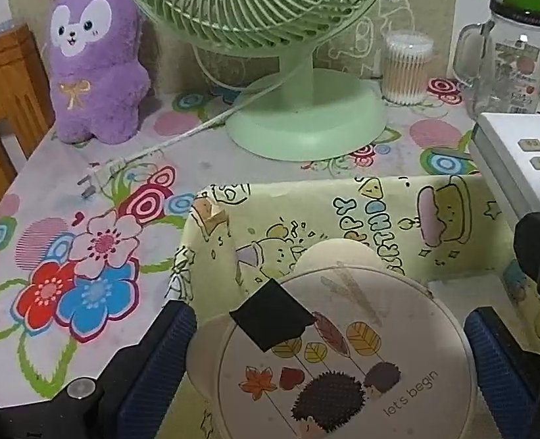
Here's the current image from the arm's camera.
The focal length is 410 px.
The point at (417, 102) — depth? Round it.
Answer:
0.44 metres
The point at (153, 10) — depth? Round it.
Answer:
0.28 metres
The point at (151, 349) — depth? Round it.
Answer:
0.09 metres
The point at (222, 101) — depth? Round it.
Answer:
0.48 metres
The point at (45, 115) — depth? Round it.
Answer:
0.50 metres
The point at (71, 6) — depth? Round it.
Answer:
0.38 metres
